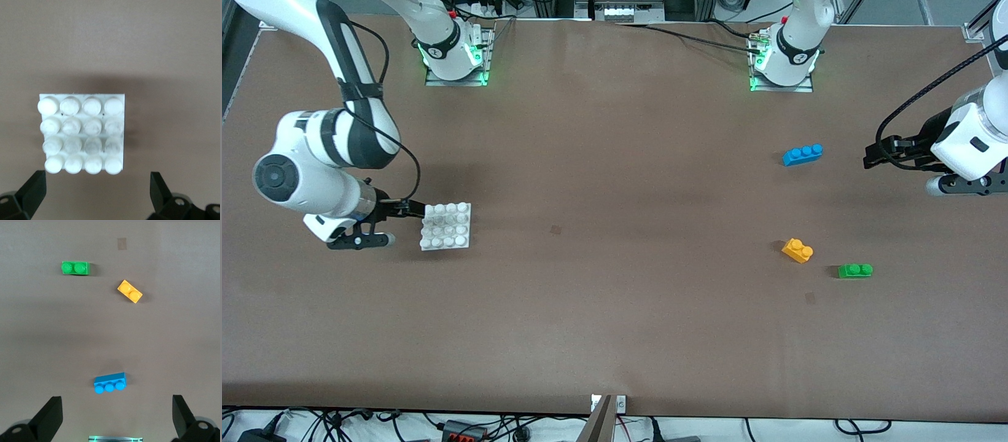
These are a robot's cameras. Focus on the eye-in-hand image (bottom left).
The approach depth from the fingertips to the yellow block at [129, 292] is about 341 mm.
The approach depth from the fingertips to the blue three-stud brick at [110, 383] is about 378 mm.
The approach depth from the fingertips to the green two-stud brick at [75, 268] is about 316 mm.
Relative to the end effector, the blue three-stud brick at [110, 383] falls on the left.
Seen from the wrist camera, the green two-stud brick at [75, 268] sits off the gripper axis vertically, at 186 mm up.
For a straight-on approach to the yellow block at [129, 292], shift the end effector 9 mm to the right and 129 mm up.
